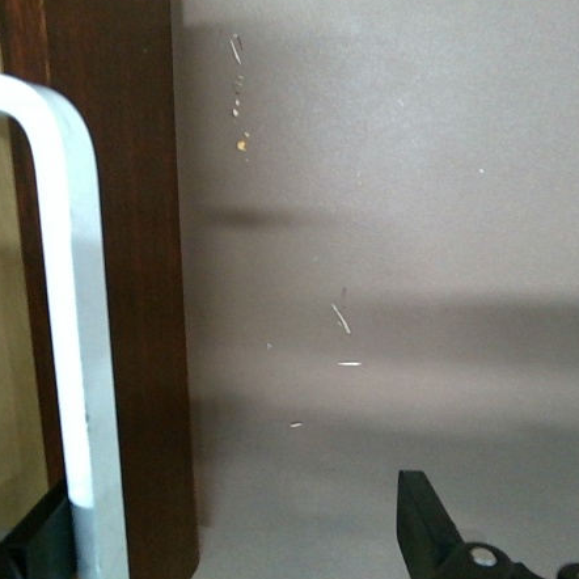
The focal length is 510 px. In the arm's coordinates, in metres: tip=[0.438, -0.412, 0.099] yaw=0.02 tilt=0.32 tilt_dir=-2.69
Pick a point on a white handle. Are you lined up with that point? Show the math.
White handle: pixel (51, 123)
Going straight down, the gripper lands at: (321, 365)
Offset right in the picture ≈ -0.032 m
Offset up in the picture ≈ 0.110 m
Picture right, in the arm's axes = (cos(yaw), sin(yaw)) = (cos(0.02), sin(0.02)) = (1.000, 0.020)
Picture up, in the arm's axes = (-sin(yaw), cos(yaw)) = (-0.020, 1.000)
Move = offset right × picture right + offset up × picture up = -0.032 × (1.000, 0.020) + 0.110 × (-0.020, 1.000) = (-0.034, 0.109) m
Target = tip + move = (0.438, -0.412) + (-0.034, 0.109) = (0.404, -0.303) m
Distance to move = √((-0.034)² + 0.109²) = 0.114 m
Lined up (within 0.02 m)? 0.114 ≥ 0.02, so no
